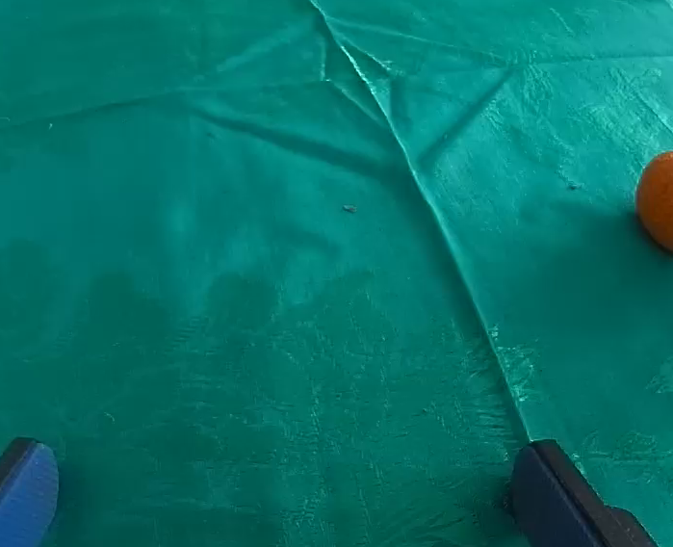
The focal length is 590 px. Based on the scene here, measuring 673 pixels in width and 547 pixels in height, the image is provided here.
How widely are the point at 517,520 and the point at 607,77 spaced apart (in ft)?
0.601

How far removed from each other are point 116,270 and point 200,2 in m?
0.145

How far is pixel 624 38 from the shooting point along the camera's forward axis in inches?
9.53

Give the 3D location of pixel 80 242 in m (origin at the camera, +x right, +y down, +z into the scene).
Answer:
(-0.067, -0.008, 0.146)

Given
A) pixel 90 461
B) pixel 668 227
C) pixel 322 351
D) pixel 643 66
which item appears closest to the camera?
pixel 90 461

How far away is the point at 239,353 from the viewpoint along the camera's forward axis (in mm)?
130

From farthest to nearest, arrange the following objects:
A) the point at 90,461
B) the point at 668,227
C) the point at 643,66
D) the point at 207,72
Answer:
the point at 643,66 > the point at 207,72 > the point at 668,227 > the point at 90,461

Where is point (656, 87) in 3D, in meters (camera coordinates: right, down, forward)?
(0.137, -0.078, 0.217)

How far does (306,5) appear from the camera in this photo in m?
0.231

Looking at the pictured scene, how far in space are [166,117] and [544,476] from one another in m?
0.149

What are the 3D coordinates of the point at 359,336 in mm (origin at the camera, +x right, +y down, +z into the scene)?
(5, 14, 135)

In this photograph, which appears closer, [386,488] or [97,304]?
[386,488]

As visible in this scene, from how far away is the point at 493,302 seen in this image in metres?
0.143

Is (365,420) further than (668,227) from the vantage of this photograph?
No

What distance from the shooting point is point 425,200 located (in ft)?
0.535

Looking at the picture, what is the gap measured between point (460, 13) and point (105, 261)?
18.3 centimetres

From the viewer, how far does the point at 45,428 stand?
11.4cm

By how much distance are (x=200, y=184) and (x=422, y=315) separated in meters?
0.071

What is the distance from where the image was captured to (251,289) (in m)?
0.141

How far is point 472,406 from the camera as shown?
12.6 centimetres

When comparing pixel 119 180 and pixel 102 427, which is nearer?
pixel 102 427

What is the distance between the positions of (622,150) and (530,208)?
0.055 metres

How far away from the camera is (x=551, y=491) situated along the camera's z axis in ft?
0.314
